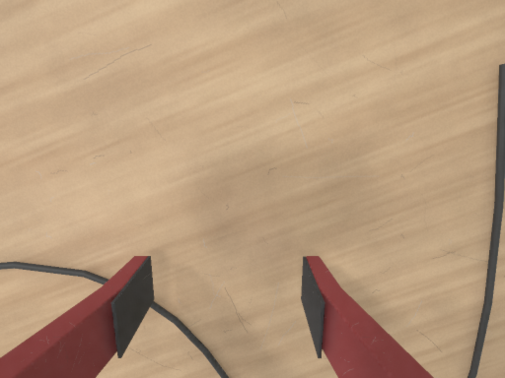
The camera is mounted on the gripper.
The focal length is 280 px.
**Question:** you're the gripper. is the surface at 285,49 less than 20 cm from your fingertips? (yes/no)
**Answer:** yes

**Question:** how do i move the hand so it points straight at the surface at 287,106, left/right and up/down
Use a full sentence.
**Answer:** For the TCP to aim directly at the surface at 287,106, the required in-plane correction is 2.6 cm right and 7.2 cm up.

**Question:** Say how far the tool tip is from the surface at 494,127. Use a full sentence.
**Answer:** Measured from the fingertips, the surface at 494,127 is 13.3 cm away.

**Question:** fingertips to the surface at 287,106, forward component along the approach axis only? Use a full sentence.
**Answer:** Only counting the approach direction, the surface at 287,106 is forward of the fingertip plane by 1.5 cm.

